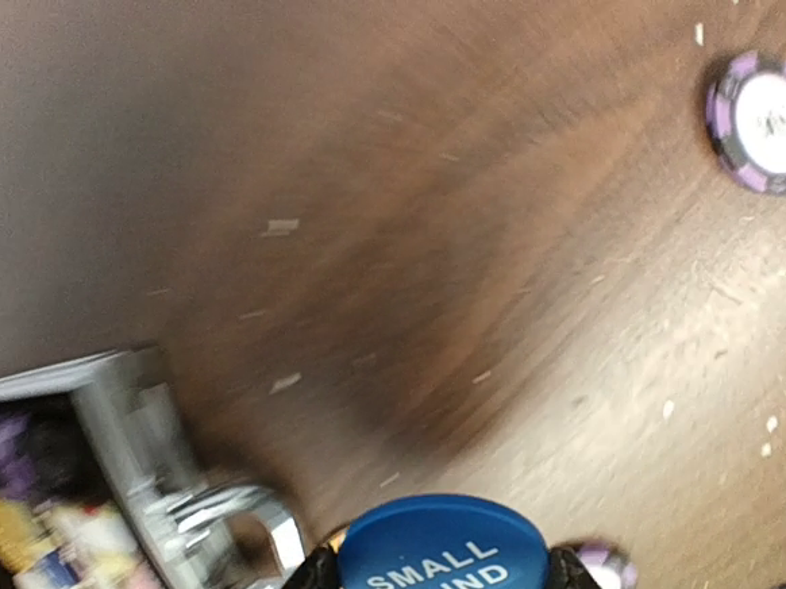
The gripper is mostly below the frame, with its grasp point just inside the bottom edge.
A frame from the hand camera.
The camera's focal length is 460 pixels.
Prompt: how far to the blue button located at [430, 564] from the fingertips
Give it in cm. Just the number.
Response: 1.0

